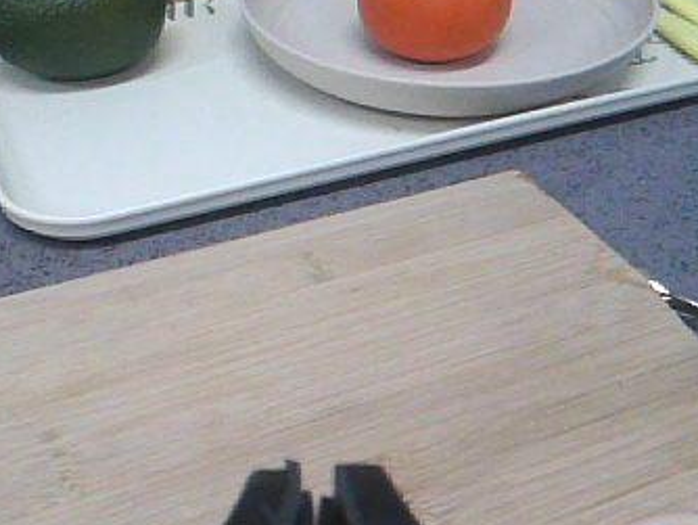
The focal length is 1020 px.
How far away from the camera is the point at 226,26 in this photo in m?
0.521

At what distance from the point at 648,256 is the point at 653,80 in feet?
0.451

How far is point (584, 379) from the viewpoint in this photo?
30.4 centimetres

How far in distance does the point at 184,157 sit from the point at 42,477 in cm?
18.1

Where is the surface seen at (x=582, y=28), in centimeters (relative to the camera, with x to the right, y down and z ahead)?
(11.6, -11.7, 52.2)

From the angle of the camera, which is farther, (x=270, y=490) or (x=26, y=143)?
(x=26, y=143)

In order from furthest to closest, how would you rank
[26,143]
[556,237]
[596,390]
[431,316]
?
[26,143] → [556,237] → [431,316] → [596,390]

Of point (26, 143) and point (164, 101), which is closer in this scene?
point (26, 143)

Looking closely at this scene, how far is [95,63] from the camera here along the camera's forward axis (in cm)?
44.9

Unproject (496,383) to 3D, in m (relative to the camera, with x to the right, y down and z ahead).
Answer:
(0.043, 0.036, 0.302)

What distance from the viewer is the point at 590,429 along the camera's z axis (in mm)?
288

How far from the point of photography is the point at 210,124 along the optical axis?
44.1cm

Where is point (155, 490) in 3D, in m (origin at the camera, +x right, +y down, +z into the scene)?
(-0.051, 0.060, 0.267)

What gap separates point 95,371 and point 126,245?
81 millimetres

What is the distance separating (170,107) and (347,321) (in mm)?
174

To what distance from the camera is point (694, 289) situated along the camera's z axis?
14.09 inches

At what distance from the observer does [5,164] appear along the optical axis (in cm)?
41.0

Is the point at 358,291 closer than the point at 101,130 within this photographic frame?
Yes

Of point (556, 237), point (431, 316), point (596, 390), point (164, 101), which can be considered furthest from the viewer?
point (164, 101)

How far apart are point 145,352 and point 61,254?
0.080 m

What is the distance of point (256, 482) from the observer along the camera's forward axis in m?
0.114

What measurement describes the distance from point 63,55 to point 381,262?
184 mm

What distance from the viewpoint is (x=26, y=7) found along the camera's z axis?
425 mm
